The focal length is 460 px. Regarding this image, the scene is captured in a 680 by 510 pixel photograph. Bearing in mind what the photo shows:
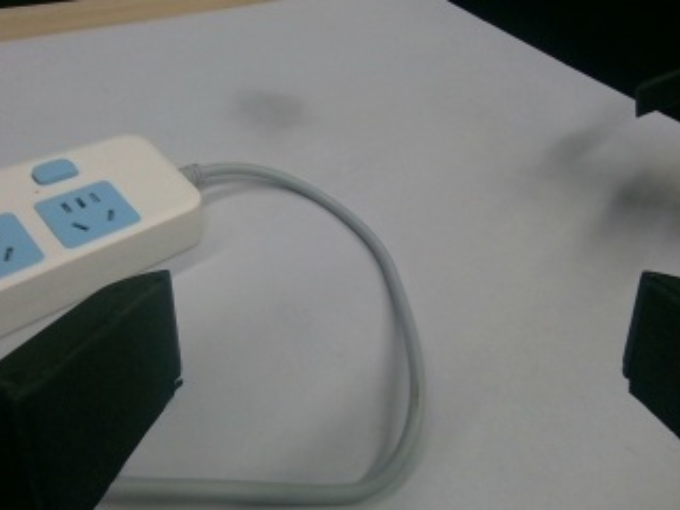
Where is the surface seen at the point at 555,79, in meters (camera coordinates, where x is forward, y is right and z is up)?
(0.507, 0.243, 0.198)

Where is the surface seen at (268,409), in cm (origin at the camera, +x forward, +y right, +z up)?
(20.1, -3.1, -6.7)

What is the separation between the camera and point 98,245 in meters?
0.20

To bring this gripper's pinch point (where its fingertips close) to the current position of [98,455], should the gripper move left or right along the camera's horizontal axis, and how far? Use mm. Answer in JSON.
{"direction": "left", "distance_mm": 49}

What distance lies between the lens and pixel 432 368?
229 millimetres

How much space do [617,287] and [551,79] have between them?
1.005 feet

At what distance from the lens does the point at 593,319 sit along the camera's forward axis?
10.80 inches

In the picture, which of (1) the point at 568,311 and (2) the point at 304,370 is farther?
(1) the point at 568,311

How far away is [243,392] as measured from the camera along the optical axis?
204 millimetres

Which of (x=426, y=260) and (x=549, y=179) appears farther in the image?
(x=549, y=179)

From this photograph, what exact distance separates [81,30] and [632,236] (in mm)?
463

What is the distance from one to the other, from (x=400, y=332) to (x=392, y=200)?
105 millimetres

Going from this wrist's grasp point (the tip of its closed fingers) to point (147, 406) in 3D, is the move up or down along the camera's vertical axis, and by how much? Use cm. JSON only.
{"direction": "down", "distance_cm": 1.8}

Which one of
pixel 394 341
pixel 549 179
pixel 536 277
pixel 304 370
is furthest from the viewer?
pixel 549 179

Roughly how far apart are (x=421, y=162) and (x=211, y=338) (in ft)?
0.69

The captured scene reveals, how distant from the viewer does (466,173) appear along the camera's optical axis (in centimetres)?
35.2

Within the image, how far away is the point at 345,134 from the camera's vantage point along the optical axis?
35.4 centimetres

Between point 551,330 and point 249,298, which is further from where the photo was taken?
point 551,330

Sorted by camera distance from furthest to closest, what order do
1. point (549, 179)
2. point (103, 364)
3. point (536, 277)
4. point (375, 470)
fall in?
point (549, 179)
point (536, 277)
point (375, 470)
point (103, 364)

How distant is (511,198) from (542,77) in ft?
0.81

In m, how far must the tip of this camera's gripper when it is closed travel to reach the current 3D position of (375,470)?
0.11

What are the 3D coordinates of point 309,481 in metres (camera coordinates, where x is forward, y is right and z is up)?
(0.185, -0.012, -0.091)

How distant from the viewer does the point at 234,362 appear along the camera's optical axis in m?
0.21

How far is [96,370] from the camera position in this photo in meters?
0.07

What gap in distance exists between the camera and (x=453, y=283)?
0.27m

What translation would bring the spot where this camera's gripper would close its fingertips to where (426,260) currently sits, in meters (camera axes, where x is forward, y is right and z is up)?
(0.168, 0.038, 0.004)

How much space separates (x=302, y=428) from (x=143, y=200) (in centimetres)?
13.2
